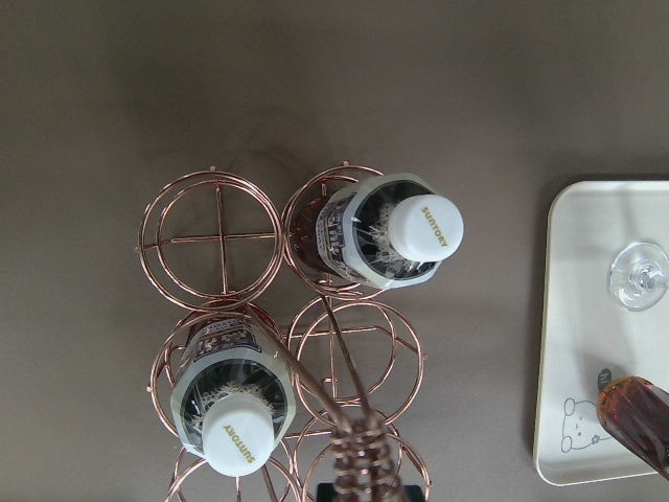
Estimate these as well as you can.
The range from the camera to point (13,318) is 39.0cm.
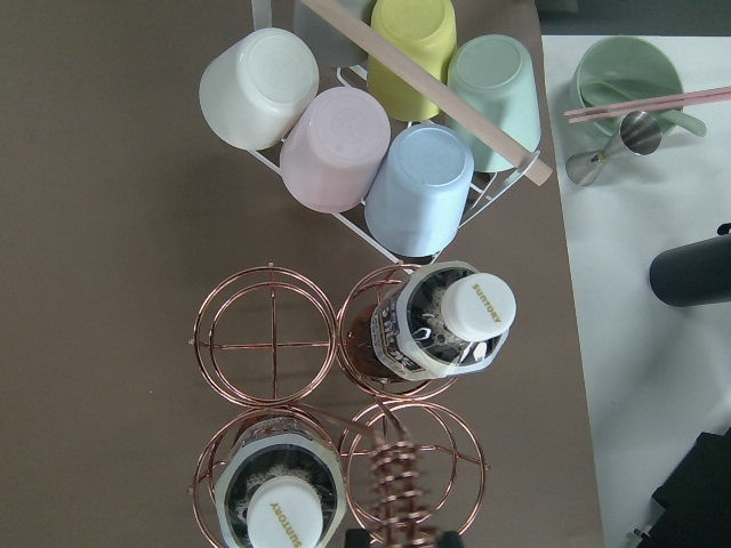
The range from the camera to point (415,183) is 34.2cm.
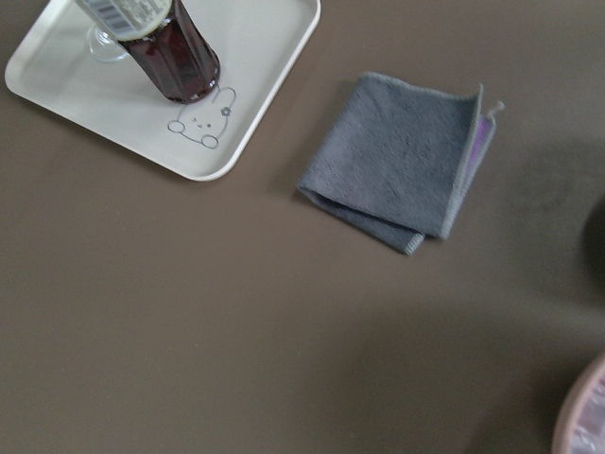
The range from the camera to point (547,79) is 36.6cm.
